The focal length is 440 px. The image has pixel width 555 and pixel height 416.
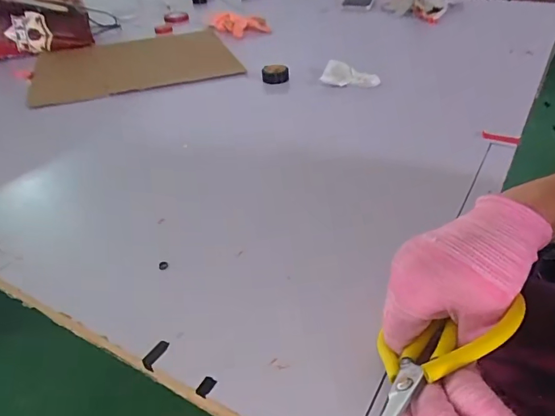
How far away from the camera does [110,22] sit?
1.163 m

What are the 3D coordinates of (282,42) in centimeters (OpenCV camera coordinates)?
(1.3, -40.2, 107.3)

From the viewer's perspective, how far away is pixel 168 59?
107.8cm

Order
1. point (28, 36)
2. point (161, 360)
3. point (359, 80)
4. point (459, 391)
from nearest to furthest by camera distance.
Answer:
point (459, 391), point (161, 360), point (359, 80), point (28, 36)

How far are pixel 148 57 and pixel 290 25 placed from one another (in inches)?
13.54

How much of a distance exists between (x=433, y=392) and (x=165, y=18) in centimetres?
121.8

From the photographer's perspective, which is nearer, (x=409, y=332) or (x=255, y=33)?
(x=409, y=332)

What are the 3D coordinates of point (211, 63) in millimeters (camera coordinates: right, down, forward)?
(-160, -356, 1095)

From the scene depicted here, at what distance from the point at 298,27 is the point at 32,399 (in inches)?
41.74

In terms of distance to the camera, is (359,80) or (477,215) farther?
(359,80)

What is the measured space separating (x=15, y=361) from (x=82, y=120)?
26.22 inches

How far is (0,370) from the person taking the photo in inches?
42.29

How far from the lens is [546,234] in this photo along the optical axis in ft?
0.877

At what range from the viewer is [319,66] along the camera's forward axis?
1197 millimetres

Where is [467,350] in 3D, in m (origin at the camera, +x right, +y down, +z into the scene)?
(0.110, 0.082, 0.247)

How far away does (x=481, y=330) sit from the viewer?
0.263 meters

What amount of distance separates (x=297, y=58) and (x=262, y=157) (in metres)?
0.438

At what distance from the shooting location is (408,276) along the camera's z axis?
0.273 m

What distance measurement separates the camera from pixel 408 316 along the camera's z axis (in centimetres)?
26.9

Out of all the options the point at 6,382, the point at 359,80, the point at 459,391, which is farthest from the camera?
the point at 6,382

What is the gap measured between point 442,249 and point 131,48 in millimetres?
966

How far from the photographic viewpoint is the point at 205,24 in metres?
1.125

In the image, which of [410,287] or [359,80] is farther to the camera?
[359,80]
